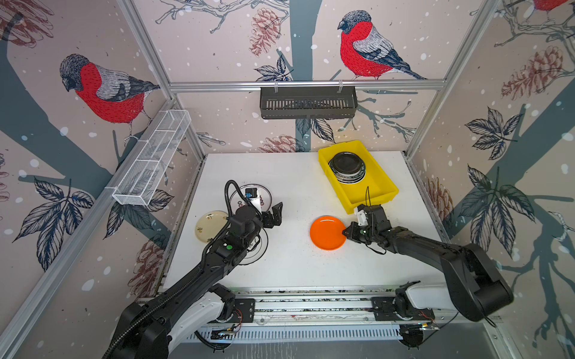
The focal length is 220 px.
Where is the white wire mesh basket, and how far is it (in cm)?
(143, 176), 74.3 cm
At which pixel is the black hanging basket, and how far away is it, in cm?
(278, 102), 97.2 cm
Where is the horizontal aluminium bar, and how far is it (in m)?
(441, 86), 0.961 m
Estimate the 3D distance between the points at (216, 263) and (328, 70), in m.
0.862
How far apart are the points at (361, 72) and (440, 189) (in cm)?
65.2
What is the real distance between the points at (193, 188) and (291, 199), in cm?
53.8
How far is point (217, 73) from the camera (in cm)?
94.1
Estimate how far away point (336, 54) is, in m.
0.904
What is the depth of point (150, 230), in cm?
86.5
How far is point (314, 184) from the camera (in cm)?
110.8
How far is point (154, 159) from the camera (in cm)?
80.1
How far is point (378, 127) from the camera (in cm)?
117.6
